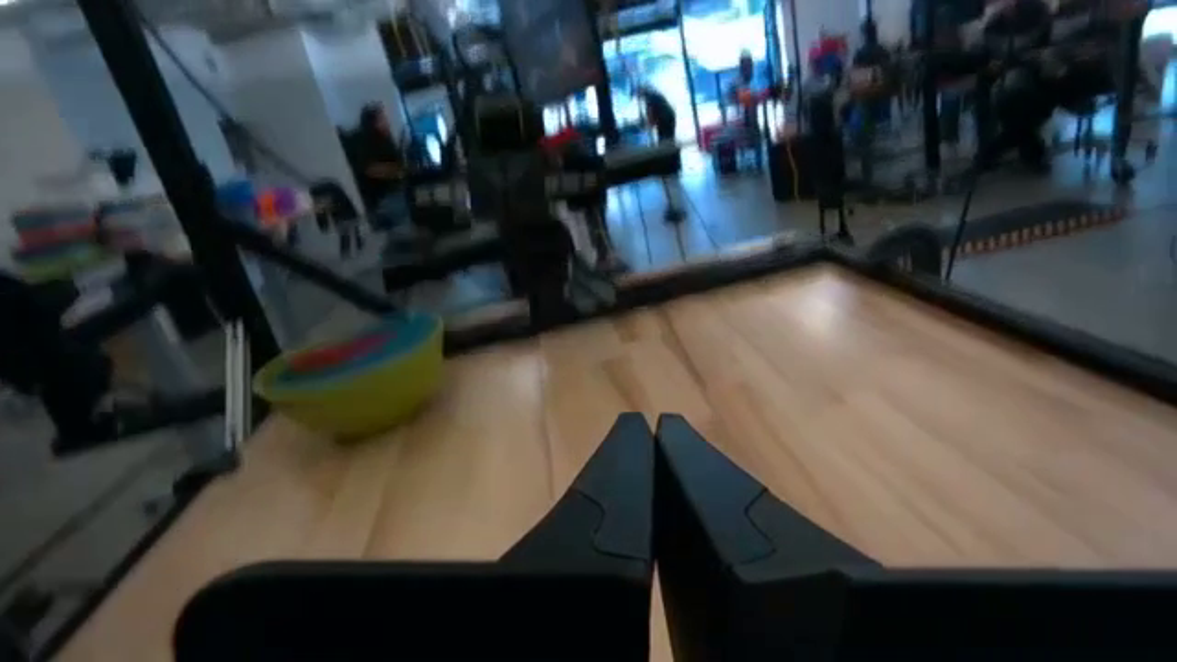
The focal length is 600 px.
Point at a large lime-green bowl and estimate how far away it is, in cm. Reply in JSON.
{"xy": [354, 394], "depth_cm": 53.5}
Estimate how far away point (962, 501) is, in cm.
33.1
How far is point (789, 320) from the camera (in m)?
0.627
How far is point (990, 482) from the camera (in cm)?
33.9
